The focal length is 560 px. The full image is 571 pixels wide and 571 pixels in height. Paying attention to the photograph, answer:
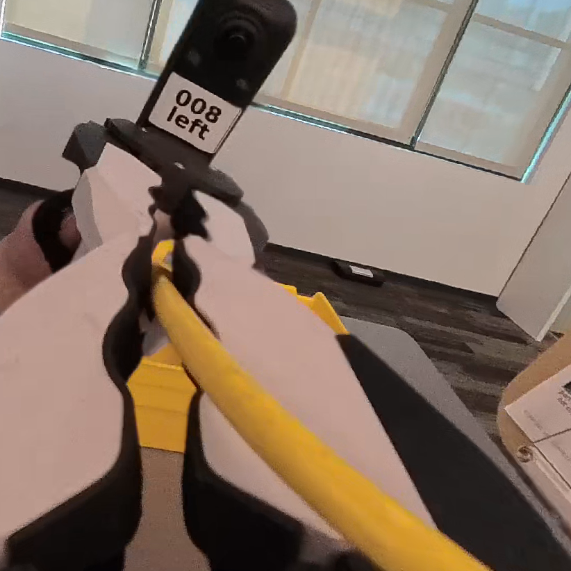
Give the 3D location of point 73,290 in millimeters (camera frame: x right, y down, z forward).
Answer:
(-41, 1, 101)

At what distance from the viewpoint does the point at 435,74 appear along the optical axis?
3.180 metres

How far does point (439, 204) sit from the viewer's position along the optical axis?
11.375 feet

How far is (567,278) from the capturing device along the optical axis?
3436mm

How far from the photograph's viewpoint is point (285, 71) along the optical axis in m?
2.951

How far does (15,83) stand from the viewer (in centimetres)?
253.4

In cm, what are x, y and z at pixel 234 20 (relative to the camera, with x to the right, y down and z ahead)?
(-2.5, -11.6, 24.1)

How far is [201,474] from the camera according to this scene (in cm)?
7.1

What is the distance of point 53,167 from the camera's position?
2753 millimetres

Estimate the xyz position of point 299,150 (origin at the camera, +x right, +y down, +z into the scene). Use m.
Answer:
(0.038, -0.744, 3.102)

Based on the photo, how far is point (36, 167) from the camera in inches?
107.76

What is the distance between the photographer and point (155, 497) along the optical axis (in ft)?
1.505
